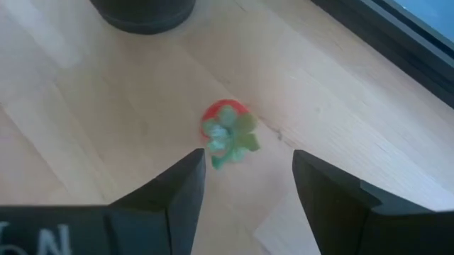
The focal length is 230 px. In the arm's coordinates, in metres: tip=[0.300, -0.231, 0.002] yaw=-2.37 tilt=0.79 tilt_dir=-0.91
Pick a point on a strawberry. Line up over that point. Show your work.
Strawberry: pixel (227, 131)
Spot straight below the gripper: (244, 171)
Gap right in the picture ≈ -0.009 m
Gap up in the picture ≈ 0.020 m
Picture right, in the arm's axes = (cos(yaw), sin(yaw)) = (cos(-2.37), sin(-2.37)) = (-0.717, -0.697)
Picture up, in the arm's axes = (-sin(yaw), cos(yaw)) = (0.697, -0.717)
Move = gap right · picture right + gap up · picture up = -0.009 · (-0.717, -0.697) + 0.020 · (0.697, -0.717) = (0.020, -0.008) m
New position = tip + move = (0.300, -0.231) + (0.020, -0.008) = (0.320, -0.239) m
Length of the move = √(0.020² + (-0.008)²) = 0.022 m
Lined up before moving (within 0.02 m)? 0.022 ≥ 0.02, so no
